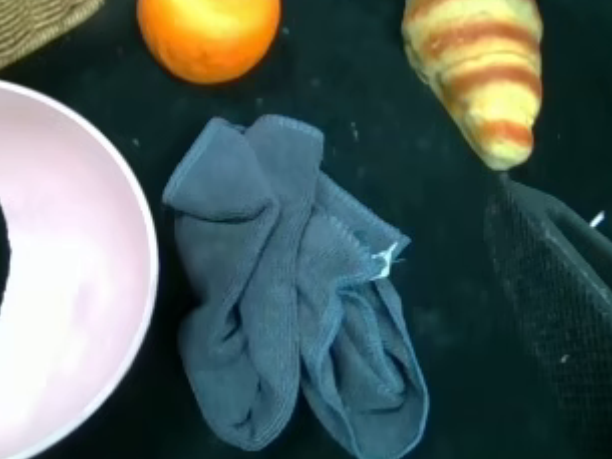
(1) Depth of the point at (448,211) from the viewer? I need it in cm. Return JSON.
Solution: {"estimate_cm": 36.4}
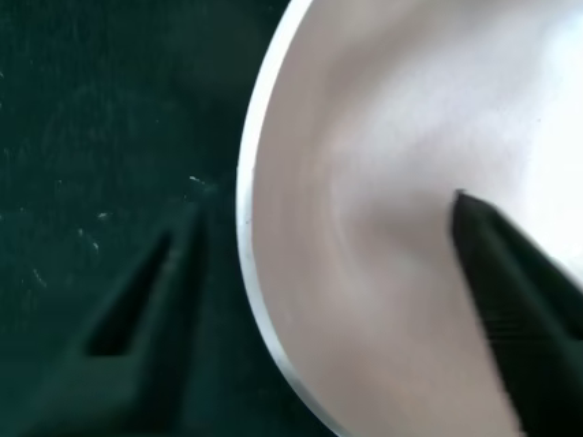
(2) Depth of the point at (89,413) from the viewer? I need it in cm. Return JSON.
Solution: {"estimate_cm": 7.0}
